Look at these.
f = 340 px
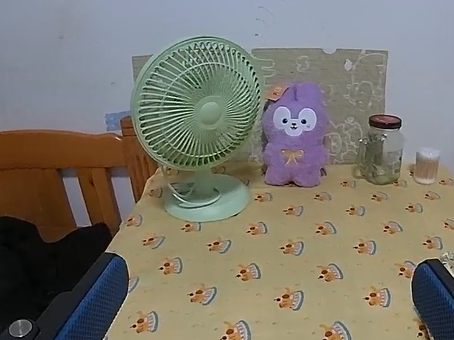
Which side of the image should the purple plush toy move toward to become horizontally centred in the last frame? left
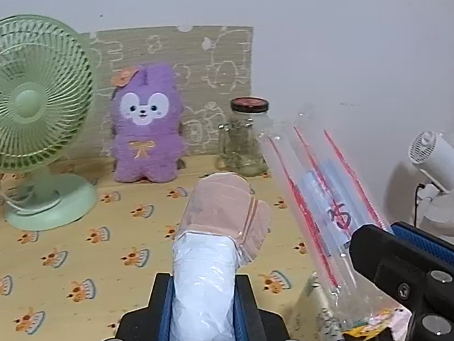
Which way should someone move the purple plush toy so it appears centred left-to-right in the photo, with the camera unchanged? right
